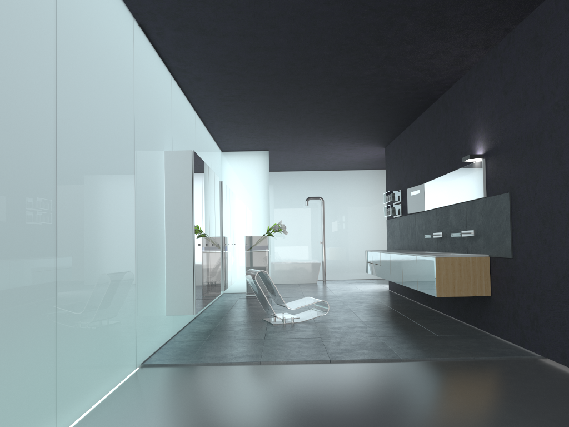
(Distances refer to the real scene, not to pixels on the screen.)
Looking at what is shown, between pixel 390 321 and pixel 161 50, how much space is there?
208 inches

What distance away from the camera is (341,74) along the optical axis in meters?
7.33

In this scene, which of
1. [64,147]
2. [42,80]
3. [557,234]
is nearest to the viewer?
[42,80]

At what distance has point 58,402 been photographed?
3407 millimetres

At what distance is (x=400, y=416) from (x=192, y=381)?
2.04 meters

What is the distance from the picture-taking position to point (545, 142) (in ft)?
17.1

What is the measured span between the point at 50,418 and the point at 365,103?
7271mm

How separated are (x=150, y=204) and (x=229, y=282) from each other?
5.23 metres

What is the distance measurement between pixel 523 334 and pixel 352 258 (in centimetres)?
1114

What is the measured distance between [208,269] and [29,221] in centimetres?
482

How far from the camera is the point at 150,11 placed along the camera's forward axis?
5.25 metres

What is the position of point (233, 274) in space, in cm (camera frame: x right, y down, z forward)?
(-122, 120, 1166)

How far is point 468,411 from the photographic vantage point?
376 cm

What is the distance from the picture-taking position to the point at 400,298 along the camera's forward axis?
11.0 m

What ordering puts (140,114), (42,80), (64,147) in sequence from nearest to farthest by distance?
(42,80)
(64,147)
(140,114)

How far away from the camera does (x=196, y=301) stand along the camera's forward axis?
263 inches

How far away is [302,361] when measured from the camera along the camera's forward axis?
5403 mm

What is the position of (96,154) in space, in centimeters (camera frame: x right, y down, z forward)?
(-160, -59, 420)

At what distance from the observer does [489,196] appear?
6.66 metres

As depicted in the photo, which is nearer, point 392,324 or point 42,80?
point 42,80

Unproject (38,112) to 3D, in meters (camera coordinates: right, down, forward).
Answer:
(-1.60, -0.73, 3.20)

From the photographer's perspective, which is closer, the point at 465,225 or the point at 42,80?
the point at 42,80

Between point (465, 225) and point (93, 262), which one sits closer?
point (93, 262)
